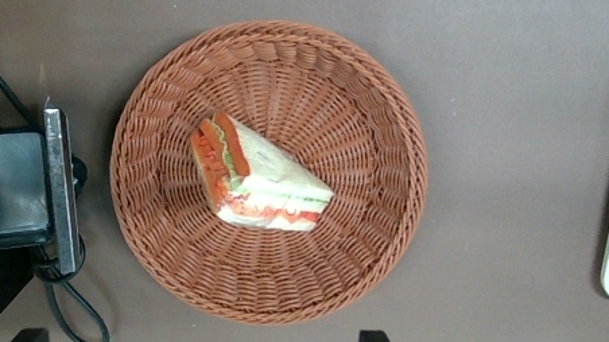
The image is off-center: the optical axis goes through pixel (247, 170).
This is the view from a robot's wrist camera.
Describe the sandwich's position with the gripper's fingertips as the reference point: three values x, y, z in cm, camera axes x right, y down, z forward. (2.7, -4.0, 25.1)
